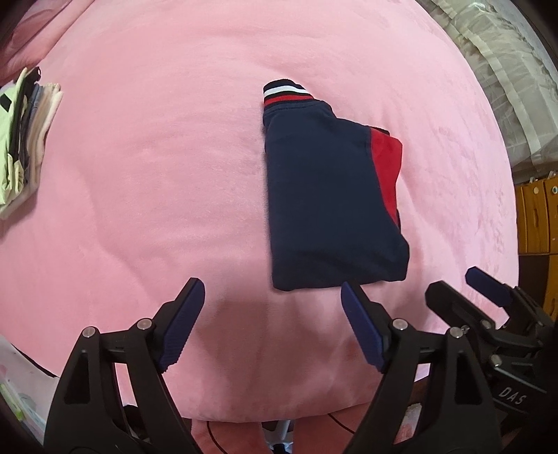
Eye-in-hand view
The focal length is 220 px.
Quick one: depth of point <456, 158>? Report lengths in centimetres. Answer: about 29.0 cm
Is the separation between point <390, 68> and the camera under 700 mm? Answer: yes
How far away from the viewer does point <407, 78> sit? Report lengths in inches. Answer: about 12.2 in
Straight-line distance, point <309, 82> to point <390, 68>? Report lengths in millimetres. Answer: about 212 mm
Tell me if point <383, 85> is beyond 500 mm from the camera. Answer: no
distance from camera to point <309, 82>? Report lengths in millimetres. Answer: about 283 mm
